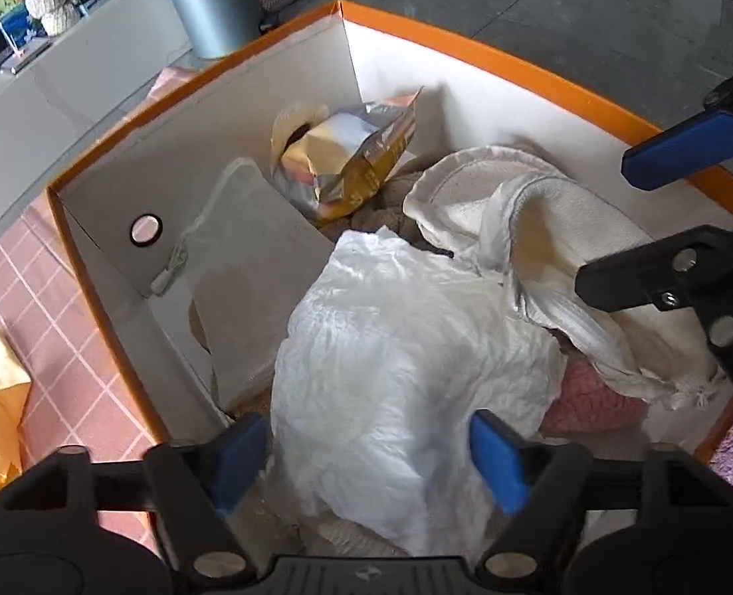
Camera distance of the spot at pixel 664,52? 1.05 metres
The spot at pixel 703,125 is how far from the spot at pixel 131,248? 0.29 metres
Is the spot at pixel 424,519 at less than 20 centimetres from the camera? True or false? true
